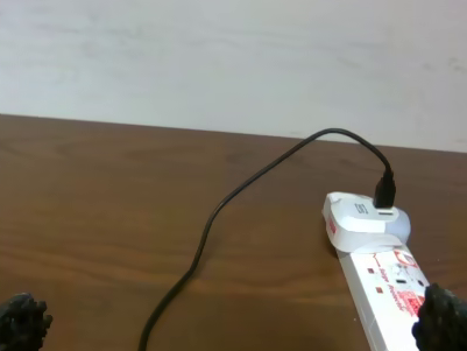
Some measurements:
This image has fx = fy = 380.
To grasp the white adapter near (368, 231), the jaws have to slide right.
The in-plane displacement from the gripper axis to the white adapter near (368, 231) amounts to 12.5 cm to the right and 9.6 cm down.
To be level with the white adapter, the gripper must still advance 20.9 cm.
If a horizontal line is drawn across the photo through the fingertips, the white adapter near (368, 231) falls above it.
